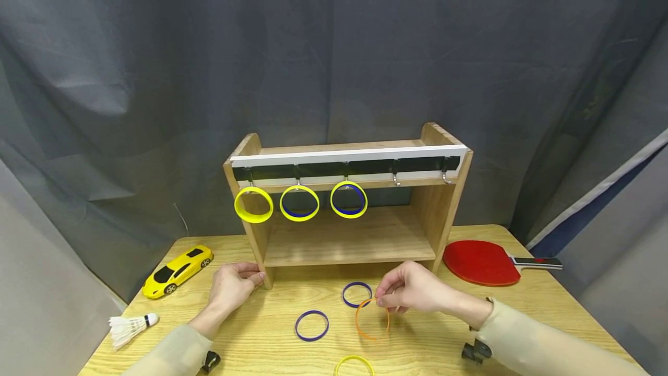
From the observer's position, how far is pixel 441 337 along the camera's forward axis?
1.578 feet

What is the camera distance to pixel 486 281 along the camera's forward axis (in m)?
0.576

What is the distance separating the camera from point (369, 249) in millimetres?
566

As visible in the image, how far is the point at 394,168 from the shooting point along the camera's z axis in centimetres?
41.2

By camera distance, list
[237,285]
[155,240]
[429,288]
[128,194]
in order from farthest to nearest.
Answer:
[155,240]
[128,194]
[237,285]
[429,288]

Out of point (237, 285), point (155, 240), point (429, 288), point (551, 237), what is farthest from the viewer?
point (155, 240)

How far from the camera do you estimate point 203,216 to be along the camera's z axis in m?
0.743

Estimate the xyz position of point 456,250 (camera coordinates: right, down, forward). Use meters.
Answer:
(0.336, 0.181, 0.654)

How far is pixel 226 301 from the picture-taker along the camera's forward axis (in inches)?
18.39

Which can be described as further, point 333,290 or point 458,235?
point 458,235

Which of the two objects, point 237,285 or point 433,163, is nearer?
point 433,163

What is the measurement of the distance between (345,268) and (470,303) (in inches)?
12.95

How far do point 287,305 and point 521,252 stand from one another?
59.2 centimetres

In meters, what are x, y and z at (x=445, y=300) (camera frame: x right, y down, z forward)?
(0.178, 0.186, 0.378)

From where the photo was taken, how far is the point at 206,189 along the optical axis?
67.0 cm

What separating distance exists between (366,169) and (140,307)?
640 millimetres

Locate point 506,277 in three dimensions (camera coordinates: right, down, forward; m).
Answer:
(0.411, 0.228, 0.579)

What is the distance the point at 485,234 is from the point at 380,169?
49.7 centimetres

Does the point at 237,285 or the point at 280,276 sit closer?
the point at 237,285

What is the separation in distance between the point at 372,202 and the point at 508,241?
0.382m

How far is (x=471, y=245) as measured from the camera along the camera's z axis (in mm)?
664

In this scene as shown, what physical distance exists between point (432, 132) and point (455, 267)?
366 mm

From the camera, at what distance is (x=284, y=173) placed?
0.421m
